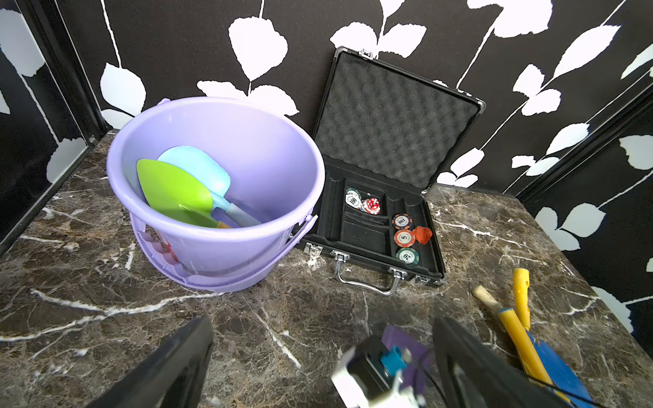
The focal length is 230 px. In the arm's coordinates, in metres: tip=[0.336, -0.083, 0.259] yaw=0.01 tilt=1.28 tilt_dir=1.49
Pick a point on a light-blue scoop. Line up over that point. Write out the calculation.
Light-blue scoop: pixel (197, 169)
Going straight down, the gripper lands at: (261, 404)
Offset right in the picture ≈ -0.131 m
Offset up in the picture ≈ 0.207 m
Picture right, in the arm's axes = (cos(yaw), sin(yaw)) = (cos(0.01), sin(0.01)) = (1.000, 0.010)
Picture up, in the arm's axes = (-sin(yaw), cos(yaw)) = (-0.010, 1.000)
Move = offset right × picture right + offset up × picture up = -0.131 × (1.000, 0.010) + 0.207 × (-0.010, 1.000) = (-0.133, 0.206) m
Target = tip + move = (0.336, -0.083) + (-0.133, 0.206) = (0.203, 0.123) m
Distance to move = √((-0.133)² + 0.206²) = 0.245 m
Lined up before the move (within 0.02 m)? 0.245 ≥ 0.02, so no
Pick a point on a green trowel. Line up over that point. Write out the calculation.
Green trowel: pixel (177, 192)
Going straight down, the gripper lands at: (261, 404)
Offset right in the picture ≈ -0.141 m
Offset up in the picture ≈ 0.169 m
Picture right, in the arm's axes = (cos(yaw), sin(yaw)) = (cos(0.01), sin(0.01)) = (1.000, 0.010)
Picture up, in the arm's axes = (-sin(yaw), cos(yaw)) = (-0.010, 1.000)
Move = offset right × picture right + offset up × picture up = -0.141 × (1.000, 0.010) + 0.169 × (-0.010, 1.000) = (-0.143, 0.168) m
Target = tip + move = (0.336, -0.083) + (-0.143, 0.168) = (0.193, 0.085) m
Distance to move = √((-0.143)² + 0.168²) = 0.221 m
Lined up before the move (within 0.02 m)? 0.221 ≥ 0.02, so no
